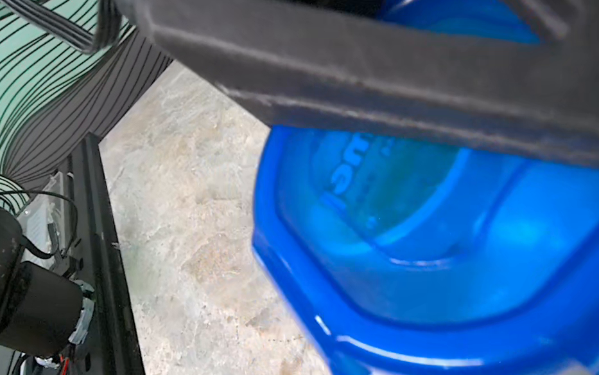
Q: Judging by depth only, is pixel (55, 301) nearer to the viewer than pixel (145, 18)?
A: No.
Q: Tell me whether pixel (119, 247) is closer to the camera than pixel (31, 186).
A: Yes.
Q: Next, the distance between pixel (31, 186) and pixel (55, 301).
A: Around 34.5 centimetres.
